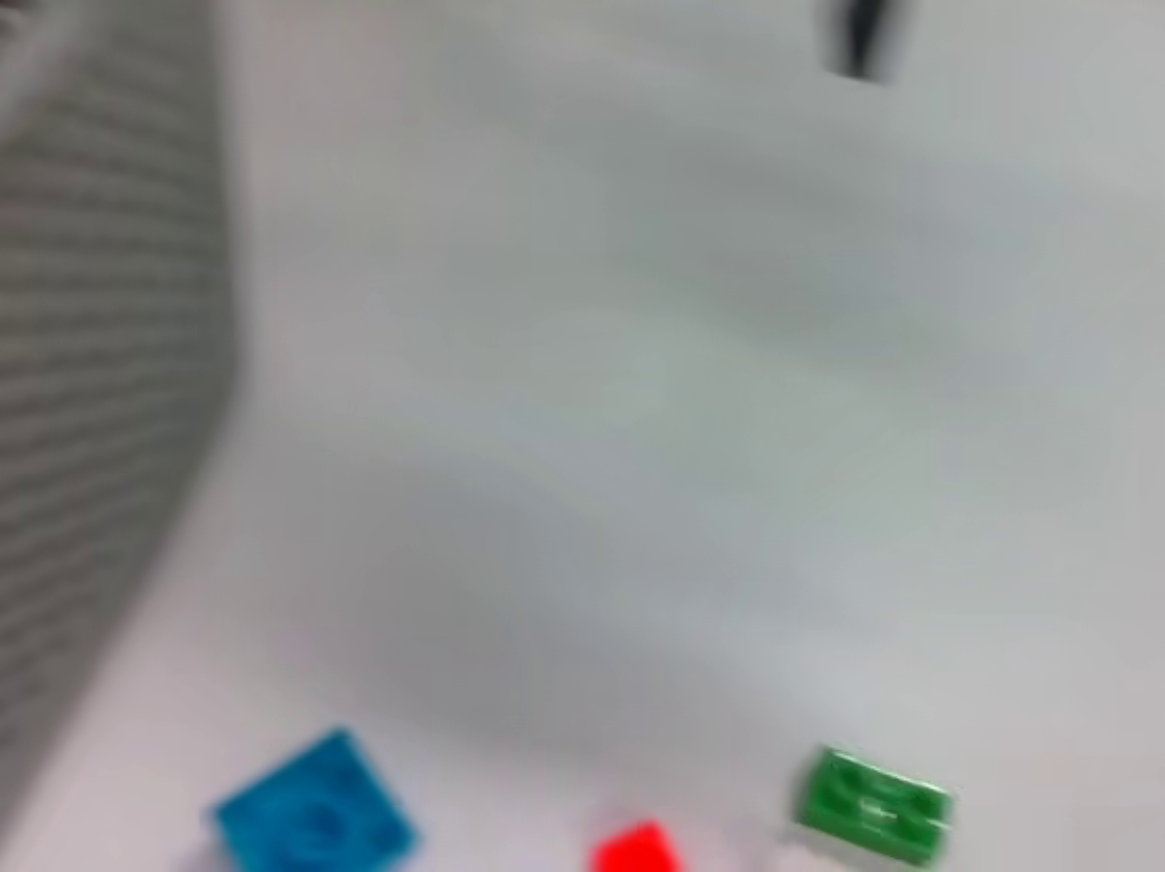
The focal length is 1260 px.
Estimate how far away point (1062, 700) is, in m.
0.31
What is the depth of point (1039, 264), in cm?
41.4
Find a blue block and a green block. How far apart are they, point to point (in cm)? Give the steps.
Blue block: pixel (320, 814), depth ≈ 26.4 cm
Green block: pixel (860, 804), depth ≈ 27.9 cm
Gap in the image plane ≈ 11.4 cm
Depth gap = 27.9 - 26.4 = 1.5 cm
Distance = √(gap in the image plane² + depth gap²) = √(11.4² + 1.5²) = 11.5 cm
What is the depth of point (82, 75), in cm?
21.5
